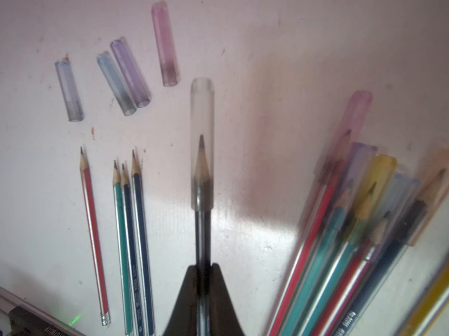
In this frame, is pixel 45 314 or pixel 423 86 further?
pixel 45 314

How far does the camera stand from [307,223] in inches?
4.95

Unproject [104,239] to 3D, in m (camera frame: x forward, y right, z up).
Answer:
(0.179, -0.121, -0.067)

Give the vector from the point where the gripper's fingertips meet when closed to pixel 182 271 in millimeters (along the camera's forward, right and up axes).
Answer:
(64, -27, -32)

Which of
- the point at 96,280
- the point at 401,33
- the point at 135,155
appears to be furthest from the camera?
the point at 96,280

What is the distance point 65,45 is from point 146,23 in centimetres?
8.4

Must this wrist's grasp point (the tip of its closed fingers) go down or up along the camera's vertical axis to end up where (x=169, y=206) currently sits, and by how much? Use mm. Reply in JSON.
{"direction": "up", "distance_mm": 21}

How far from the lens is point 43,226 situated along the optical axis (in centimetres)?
20.2

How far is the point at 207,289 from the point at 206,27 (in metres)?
0.139

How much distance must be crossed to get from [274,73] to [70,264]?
10.72 inches

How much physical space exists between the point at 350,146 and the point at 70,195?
244 millimetres

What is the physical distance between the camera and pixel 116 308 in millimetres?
191

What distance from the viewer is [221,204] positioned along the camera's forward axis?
0.456 ft

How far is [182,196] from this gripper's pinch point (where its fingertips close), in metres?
0.064

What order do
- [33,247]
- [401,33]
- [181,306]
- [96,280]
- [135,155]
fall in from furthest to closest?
[33,247] → [96,280] → [135,155] → [401,33] → [181,306]

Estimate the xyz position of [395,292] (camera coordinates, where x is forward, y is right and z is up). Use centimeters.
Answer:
(12.0, 9.9, -6.8)

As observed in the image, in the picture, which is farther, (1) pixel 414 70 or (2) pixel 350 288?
(2) pixel 350 288

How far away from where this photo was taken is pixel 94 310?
202mm

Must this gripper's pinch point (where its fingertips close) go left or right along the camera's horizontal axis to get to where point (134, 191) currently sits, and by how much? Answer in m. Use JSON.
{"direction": "left", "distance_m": 0.067}

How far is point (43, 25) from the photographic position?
0.503ft

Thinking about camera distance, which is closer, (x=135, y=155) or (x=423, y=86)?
(x=423, y=86)

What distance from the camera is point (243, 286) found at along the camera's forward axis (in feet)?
0.479

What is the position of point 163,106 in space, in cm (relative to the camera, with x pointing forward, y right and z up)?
(13.7, -4.6, 4.3)

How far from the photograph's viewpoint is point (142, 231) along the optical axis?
0.160 meters

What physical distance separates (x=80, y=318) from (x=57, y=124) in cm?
21.5

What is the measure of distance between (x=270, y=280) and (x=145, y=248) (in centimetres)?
10.6

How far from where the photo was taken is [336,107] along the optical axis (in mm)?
111
